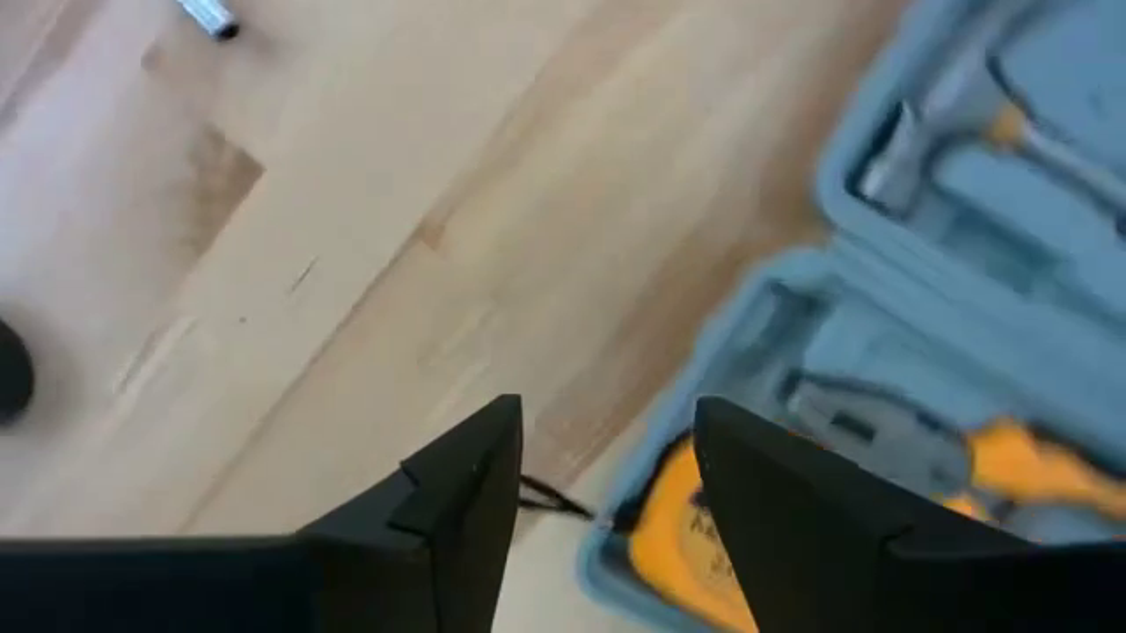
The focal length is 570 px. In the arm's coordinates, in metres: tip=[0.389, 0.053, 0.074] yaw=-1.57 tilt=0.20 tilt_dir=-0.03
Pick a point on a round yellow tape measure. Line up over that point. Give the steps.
Round yellow tape measure: pixel (678, 554)
Where the gripper would land: (599, 345)
Gap right in the image ~ 0.022 m
Gap up in the image ~ -0.057 m
Image right, in the arm's axes = (cos(yaw), sin(yaw)) = (cos(-1.57), sin(-1.57)) = (0.001, -1.000)
Image up, in the arm's axes = (-sin(yaw), cos(yaw)) = (1.000, 0.001)
Move = gap right * image right + gap up * image up = 0.022 * (0.001, -1.000) + (-0.057) * (1.000, 0.001) = (-0.057, -0.022) m
Goal = tip + move = (0.389, 0.053) + (-0.057, -0.022) = (0.332, 0.031) m
Length of the move = sqrt((-0.057)**2 + (-0.022)**2) = 0.061 m
Lined up before the move (within 0.02 m)? 0.061 >= 0.02, so no
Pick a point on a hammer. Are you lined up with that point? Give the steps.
Hammer: pixel (963, 106)
Where the gripper would land: (599, 345)
Gap right in the image ~ 0.096 m
Gap up in the image ~ 0.069 m
Image right, in the arm's axes = (cos(yaw), sin(yaw)) = (cos(-1.57), sin(-1.57)) = (0.001, -1.000)
Image up, in the arm's axes = (-sin(yaw), cos(yaw)) = (1.000, 0.001)
Move = gap right * image right + gap up * image up = 0.096 * (0.001, -1.000) + 0.069 * (1.000, 0.001) = (0.069, -0.096) m
Goal = tip + move = (0.389, 0.053) + (0.069, -0.096) = (0.458, -0.043) m
Length of the move = sqrt(0.069**2 + (-0.096)**2) = 0.118 m
Lined up (within 0.02 m)? 0.118 >= 0.02, so no
